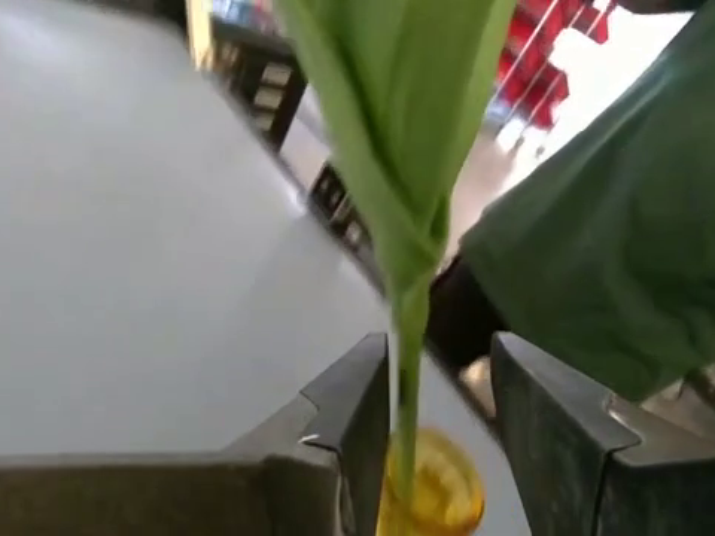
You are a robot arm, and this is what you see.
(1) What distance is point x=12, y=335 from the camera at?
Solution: The camera is 24.3 centimeters from point x=12, y=335.
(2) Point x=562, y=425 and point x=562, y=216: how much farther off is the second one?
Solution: Point x=562, y=216 sits 53.5 centimeters further back.
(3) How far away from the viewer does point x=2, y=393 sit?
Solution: I'd estimate 22.0 centimeters.
